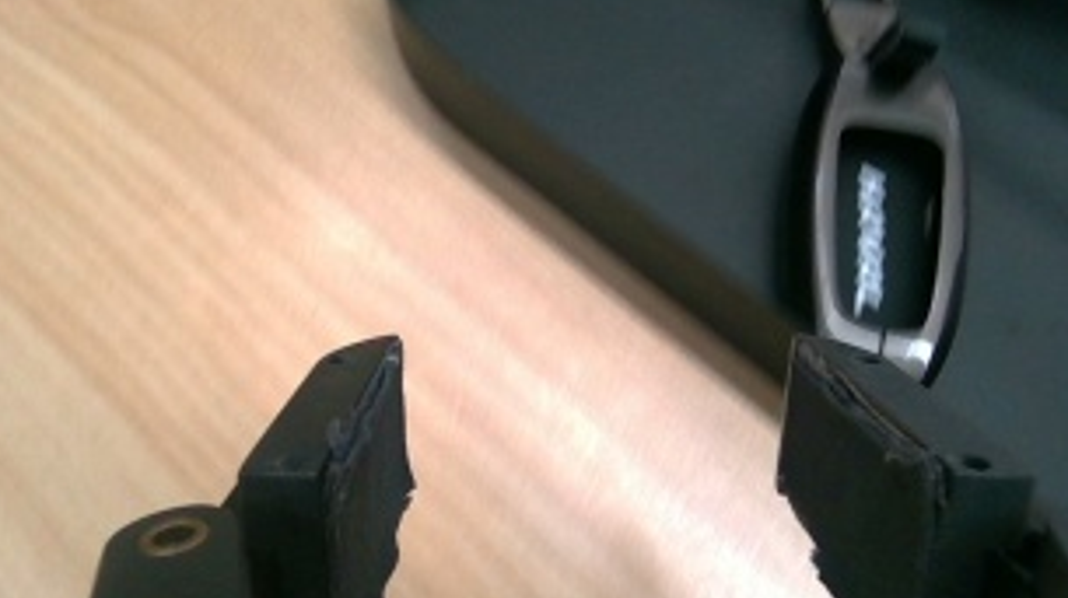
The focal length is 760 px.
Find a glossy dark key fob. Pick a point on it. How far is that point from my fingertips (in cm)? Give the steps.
Where the fingertips would meet: at (590, 407), depth ~ 11.2 cm
Glossy dark key fob: at (891, 166), depth ~ 18.1 cm
Ahead = object depth - fingertip depth = 18.1 - 11.2 = 6.9 cm
Right of the fingertips ~ 7.8 cm
Down from the fingertips ~ -5.3 cm
Straight-line distance = sqrt(ahead**2 + right**2 + down**2) = sqrt(6.9**2 + 7.8**2 + (-5.3)**2) = 11.7 cm
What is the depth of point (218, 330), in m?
0.186
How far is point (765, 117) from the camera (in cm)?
20.7
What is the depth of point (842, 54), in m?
0.200
